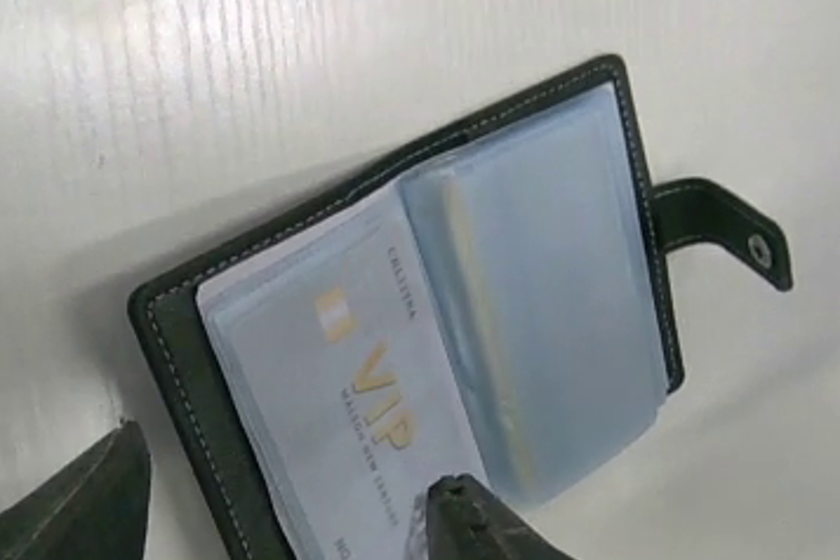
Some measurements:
Query: How far are the gripper fingertips from the wallet at pixel (542, 227)? In cm, please. Answer in JSON.
Result: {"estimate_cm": 11.9}
Query: How far are the gripper fingertips from the card holder at pixel (671, 215)? In cm, please. Answer in JSON.
Result: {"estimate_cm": 17.2}
